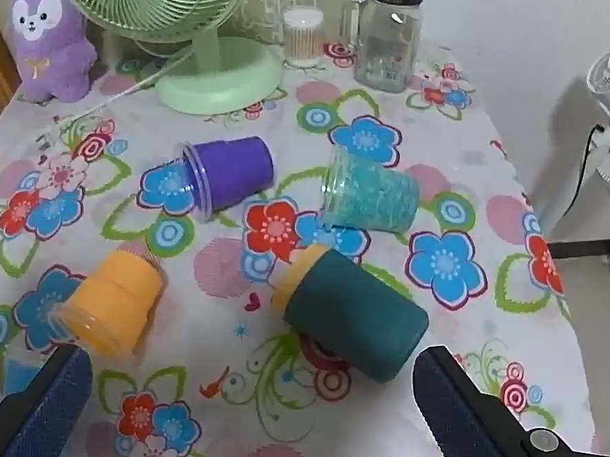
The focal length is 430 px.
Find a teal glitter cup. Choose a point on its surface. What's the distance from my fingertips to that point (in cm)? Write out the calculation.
Where the fingertips would meet: at (254, 349), depth ~ 12.9 cm
Teal glitter cup: at (366, 195), depth ~ 34.8 cm
Ahead = object depth - fingertip depth = 34.8 - 12.9 = 21.9 cm
Right of the fingertips ~ 9.6 cm
Down from the fingertips ~ -6.8 cm
Distance = sqrt(ahead**2 + right**2 + down**2) = sqrt(21.9**2 + 9.6**2 + (-6.8)**2) = 24.9 cm
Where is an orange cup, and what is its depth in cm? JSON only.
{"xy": [106, 313], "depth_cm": 29.2}
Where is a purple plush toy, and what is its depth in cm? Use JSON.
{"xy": [52, 52], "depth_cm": 51.0}
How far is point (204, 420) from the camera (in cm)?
30.4
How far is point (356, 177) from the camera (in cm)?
34.8
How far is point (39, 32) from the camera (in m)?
0.490
